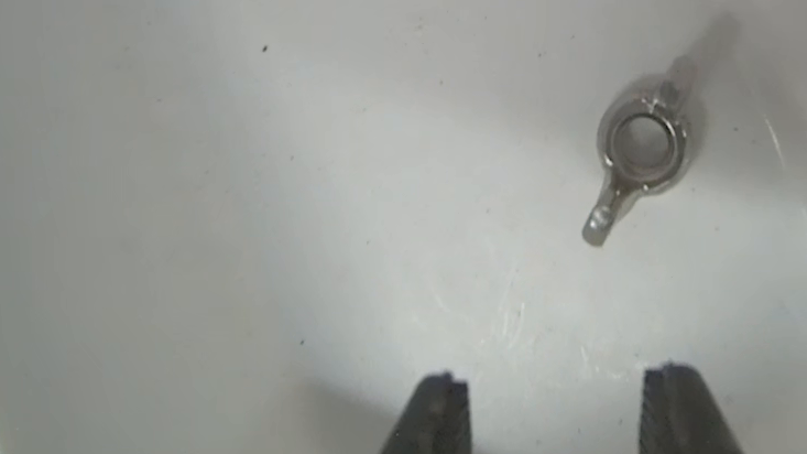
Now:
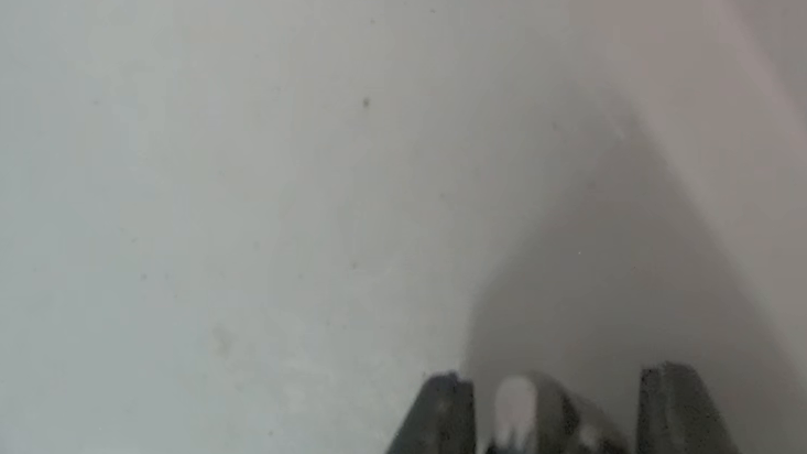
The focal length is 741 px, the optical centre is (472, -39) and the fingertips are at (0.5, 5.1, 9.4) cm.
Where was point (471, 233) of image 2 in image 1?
out of view
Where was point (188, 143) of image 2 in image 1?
out of view
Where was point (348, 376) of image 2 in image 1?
[494, 52]
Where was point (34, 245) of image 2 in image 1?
out of view
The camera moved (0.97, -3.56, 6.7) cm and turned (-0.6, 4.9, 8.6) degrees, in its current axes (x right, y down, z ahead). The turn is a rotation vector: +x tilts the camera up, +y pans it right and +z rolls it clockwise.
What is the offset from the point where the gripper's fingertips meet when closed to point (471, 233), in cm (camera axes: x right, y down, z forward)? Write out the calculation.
Match in image 1: out of view, so can't triangulate
Depth by eye ≈ 9.7 cm
Right of the camera ≈ 0.0 cm
Down from the camera ≈ 3.3 cm
Offset = (right, down, depth) − fingertips = (0.0, 3.3, 9.7) − (0.5, 5.1, 9.4) = (-0.5, -1.8, 0.3) cm
Between the fingers? maybe
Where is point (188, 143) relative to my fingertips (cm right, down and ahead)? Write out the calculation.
Match in image 1: out of view, so can't triangulate
Depth by eye ≈ 10.3 cm
Right of the camera = (x − centre x) × depth / focal length = (188 − 472) × 10.3 / 741 = -3.9 cm
Down from the camera = (y − centre y) × depth / focal length = (143 − (-39)) × 10.3 / 741 = 2.5 cm
Offset = (right, down, depth) − fingertips = (-3.9, 2.5, 10.3) − (0.5, 5.1, 9.4) = (-4.4, -2.6, 0.9) cm
Between the fingers? no
